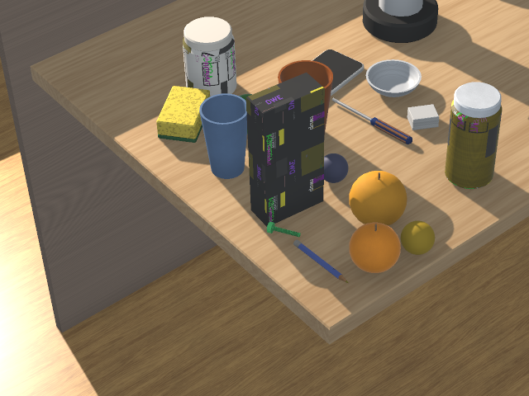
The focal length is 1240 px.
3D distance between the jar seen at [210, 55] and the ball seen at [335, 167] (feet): 0.8
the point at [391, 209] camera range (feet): 5.1
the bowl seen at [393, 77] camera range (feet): 6.0
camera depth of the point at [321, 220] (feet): 5.3
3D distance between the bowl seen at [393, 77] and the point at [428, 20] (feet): 0.4
